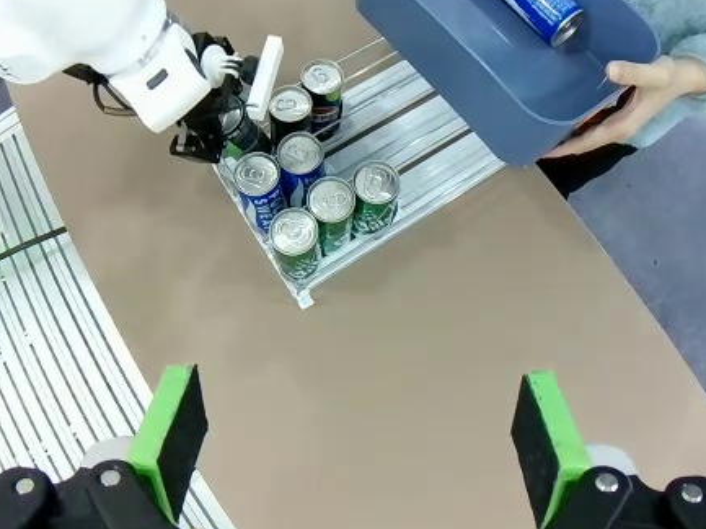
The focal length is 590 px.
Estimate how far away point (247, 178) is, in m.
0.63
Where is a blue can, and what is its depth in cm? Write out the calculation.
Position in the image: (300, 154)
Opposite edges: (281, 169), (323, 169)
Apparent size = 323 - 281 = 42 px
True size ~ 4.6 cm
Distance = focal length * true size / apparent size = 590 * 4.6 / 42 = 64.6 cm
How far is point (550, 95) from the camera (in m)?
0.58
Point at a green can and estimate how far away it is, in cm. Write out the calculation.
Position in the image: (375, 180)
Opposite edges: (356, 198), (397, 198)
Apparent size = 397 - 356 = 41 px
True size ~ 4.3 cm
Distance = focal length * true size / apparent size = 590 * 4.3 / 41 = 61.9 cm
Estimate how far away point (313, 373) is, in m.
0.69
